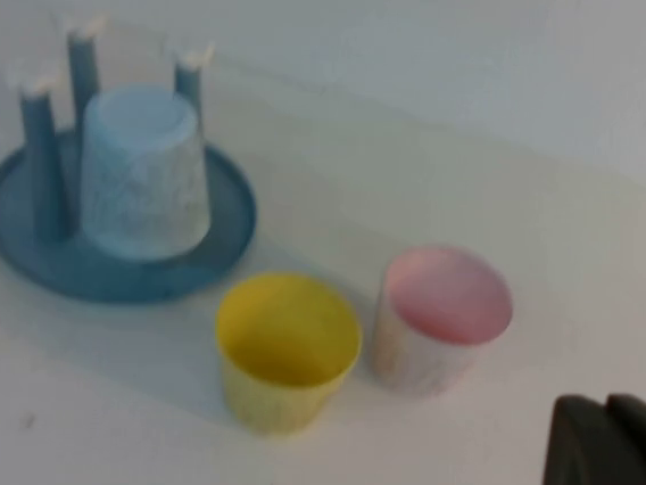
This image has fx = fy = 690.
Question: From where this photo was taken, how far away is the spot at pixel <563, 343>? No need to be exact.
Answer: 0.56 m

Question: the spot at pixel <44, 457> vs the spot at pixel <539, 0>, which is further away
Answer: The spot at pixel <539, 0>

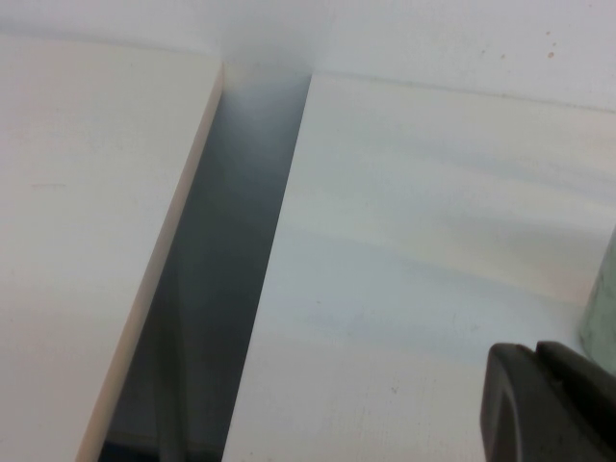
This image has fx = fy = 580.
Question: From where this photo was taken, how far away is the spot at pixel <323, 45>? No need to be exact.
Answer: 0.60 m

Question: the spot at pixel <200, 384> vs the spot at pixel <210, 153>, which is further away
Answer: The spot at pixel <200, 384>

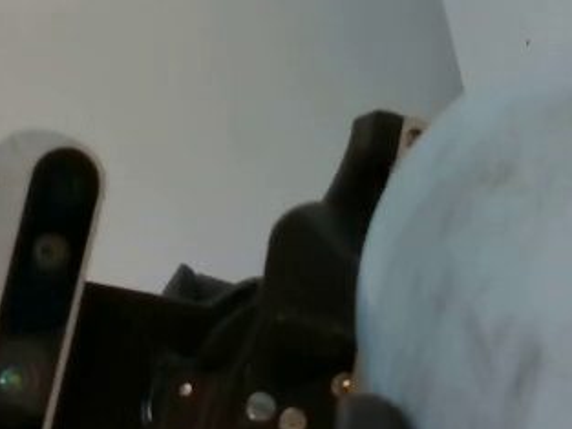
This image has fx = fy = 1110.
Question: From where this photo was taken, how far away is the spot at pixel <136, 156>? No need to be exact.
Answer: 1.27 m

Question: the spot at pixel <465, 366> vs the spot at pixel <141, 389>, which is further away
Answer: The spot at pixel <141, 389>

